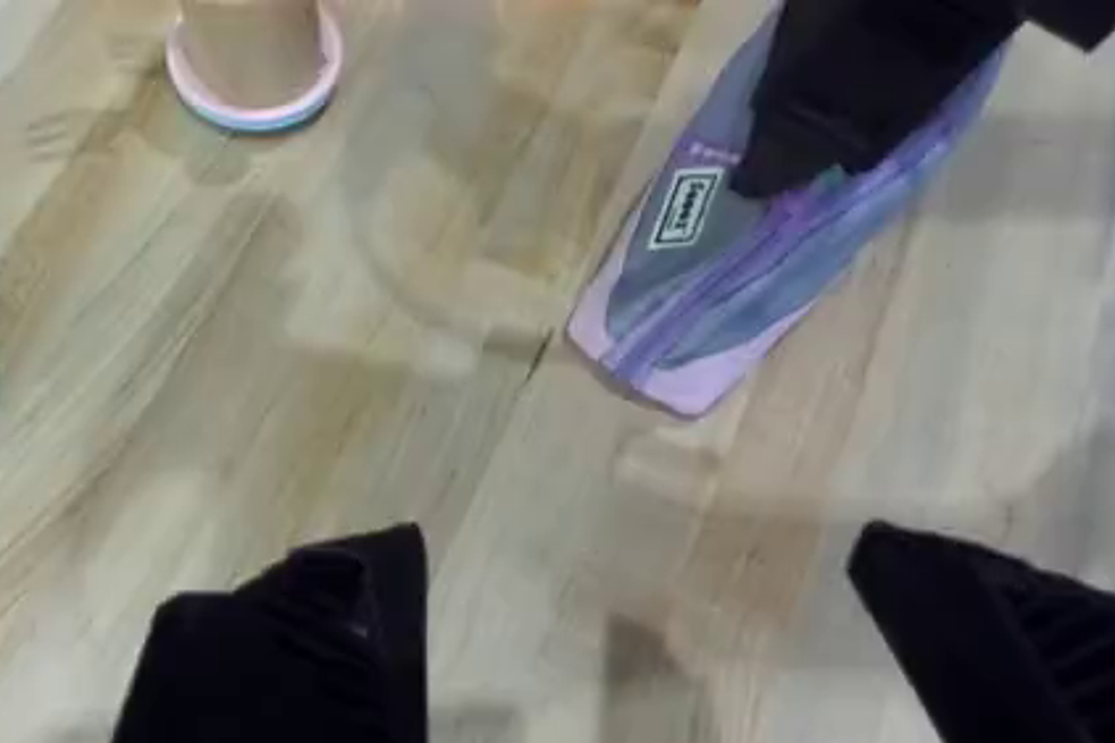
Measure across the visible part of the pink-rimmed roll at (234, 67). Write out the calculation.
True span ≈ 7.8 cm
Opposite edges: (167, 67), (341, 67)
Span in the image = 341 - 167 = 174 px
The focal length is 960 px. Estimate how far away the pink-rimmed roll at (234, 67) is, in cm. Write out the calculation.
Distance from the camera = focal length · true span / span in the image = 960 · 7.8 / 174 = 43.0 cm
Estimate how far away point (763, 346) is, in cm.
39.9
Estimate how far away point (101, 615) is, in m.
0.368
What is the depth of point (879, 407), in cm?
42.2
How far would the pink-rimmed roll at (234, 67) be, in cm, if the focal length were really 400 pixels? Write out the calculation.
Distance from the camera = focal length · true span / span in the image = 400 · 7.8 / 174 = 17.9 cm
